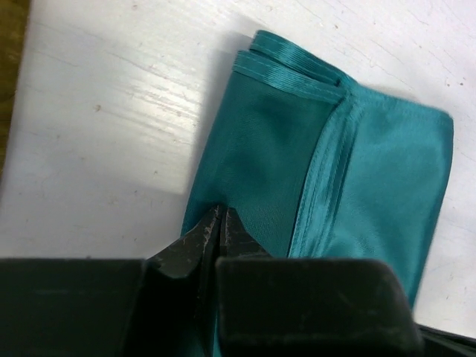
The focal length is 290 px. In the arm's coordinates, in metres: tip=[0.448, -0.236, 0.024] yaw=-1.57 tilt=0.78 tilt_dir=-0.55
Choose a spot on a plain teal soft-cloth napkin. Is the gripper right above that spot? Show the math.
Plain teal soft-cloth napkin: pixel (331, 166)
Going straight down, the gripper lands at: (218, 211)
Gap right in the picture: about 0.071 m
Gap up in the picture: about 0.018 m
Picture right, in the arm's axes = (cos(yaw), sin(yaw)) = (cos(-1.57), sin(-1.57)) = (0.001, -1.000)
Picture up, in the arm's axes = (-sin(yaw), cos(yaw)) = (1.000, 0.001)
Move = gap right * picture right + gap up * picture up = 0.071 * (0.001, -1.000) + 0.018 * (1.000, 0.001) = (0.018, -0.071) m
Goal = tip + move = (0.448, -0.236) + (0.018, -0.071) = (0.466, -0.307) m
Length of the move = sqrt(0.018^2 + (-0.071)^2) = 0.073 m
Lined up (within 0.02 m)? 0.073 >= 0.02, so no
